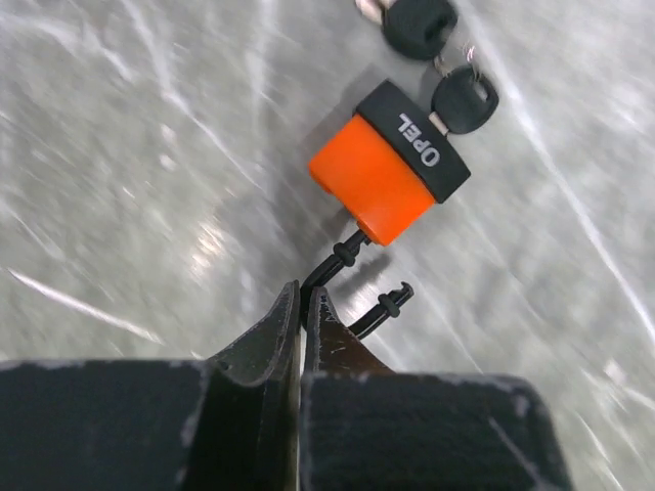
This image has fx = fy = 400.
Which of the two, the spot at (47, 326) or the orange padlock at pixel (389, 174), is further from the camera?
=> the spot at (47, 326)
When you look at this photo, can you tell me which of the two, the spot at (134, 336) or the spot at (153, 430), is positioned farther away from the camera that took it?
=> the spot at (134, 336)
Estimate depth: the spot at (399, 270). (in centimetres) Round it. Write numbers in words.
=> seventeen centimetres
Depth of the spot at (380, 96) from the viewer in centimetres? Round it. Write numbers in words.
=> fourteen centimetres
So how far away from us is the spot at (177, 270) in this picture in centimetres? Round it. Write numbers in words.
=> sixteen centimetres
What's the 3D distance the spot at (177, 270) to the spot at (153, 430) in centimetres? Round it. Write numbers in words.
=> fourteen centimetres
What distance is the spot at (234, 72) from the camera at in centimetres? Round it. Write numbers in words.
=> fifteen centimetres
